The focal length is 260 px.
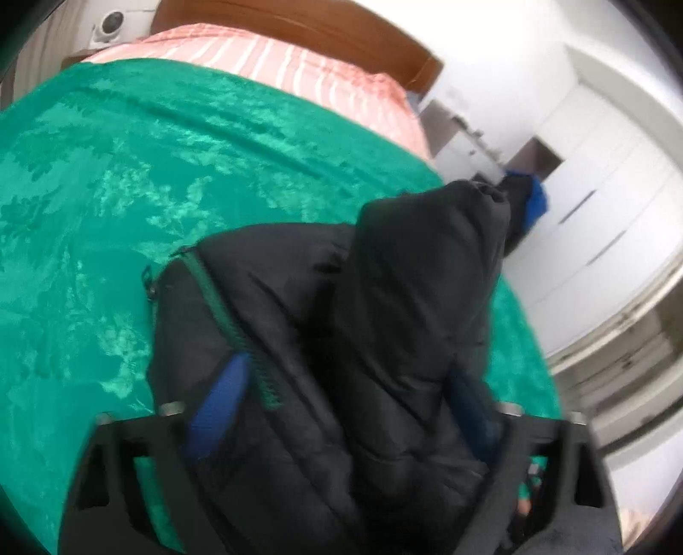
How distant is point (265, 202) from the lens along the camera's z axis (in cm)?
37.2

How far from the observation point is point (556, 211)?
166.7 centimetres

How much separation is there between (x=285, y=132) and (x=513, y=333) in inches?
30.36

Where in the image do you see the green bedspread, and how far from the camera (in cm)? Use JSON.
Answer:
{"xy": [127, 192], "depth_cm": 24.3}

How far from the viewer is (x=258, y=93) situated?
628 millimetres

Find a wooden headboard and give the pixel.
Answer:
(298, 21)

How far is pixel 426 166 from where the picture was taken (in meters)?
1.066

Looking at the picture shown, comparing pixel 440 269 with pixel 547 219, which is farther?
pixel 547 219

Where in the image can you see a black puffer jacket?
(406, 278)

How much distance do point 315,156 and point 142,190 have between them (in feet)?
1.255

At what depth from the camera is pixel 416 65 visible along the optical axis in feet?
4.044

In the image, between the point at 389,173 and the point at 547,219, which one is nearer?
the point at 389,173

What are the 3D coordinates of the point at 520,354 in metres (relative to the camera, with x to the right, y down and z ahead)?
(0.469, 0.185, 0.544)

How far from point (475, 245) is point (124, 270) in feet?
0.956

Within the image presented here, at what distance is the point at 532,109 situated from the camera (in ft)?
5.165

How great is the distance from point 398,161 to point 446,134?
942 mm

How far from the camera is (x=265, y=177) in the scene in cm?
40.5

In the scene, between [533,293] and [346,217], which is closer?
[346,217]

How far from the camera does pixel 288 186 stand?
1.394ft

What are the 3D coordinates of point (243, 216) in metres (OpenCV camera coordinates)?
(-0.128, -0.089, 0.331)
